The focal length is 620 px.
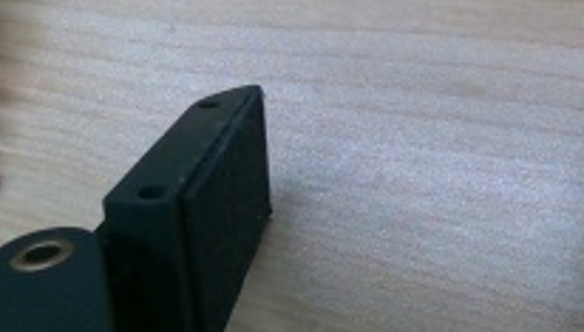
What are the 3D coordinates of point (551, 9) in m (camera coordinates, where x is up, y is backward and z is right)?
(0.032, -0.117, 0.053)

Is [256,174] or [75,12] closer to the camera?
[256,174]

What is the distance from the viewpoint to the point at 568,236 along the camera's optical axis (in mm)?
99

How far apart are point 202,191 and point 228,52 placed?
0.190 feet

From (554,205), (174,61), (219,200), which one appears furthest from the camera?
(174,61)

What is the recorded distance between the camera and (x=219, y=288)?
79mm

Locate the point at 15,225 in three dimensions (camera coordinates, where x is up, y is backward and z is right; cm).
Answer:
(-1.0, -11.7, -4.6)

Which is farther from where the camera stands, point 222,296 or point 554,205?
point 554,205

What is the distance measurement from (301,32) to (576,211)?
6.3 cm

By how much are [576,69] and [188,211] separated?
0.265 ft

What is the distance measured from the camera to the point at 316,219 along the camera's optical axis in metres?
0.108

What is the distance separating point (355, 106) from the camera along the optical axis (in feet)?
0.378

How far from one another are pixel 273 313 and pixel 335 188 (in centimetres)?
2.3

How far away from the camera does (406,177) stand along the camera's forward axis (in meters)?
0.108

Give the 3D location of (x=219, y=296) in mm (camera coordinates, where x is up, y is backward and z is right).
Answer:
(-16, -79, -8)

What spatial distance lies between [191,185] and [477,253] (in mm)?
52

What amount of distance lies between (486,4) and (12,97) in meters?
0.095

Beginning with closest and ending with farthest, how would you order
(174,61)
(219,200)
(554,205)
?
1. (219,200)
2. (554,205)
3. (174,61)

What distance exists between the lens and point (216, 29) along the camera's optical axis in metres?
0.127

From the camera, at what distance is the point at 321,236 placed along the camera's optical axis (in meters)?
0.107

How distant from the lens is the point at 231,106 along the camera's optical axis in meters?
0.089

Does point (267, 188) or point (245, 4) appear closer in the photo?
point (267, 188)

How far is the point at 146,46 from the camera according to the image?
12.8cm
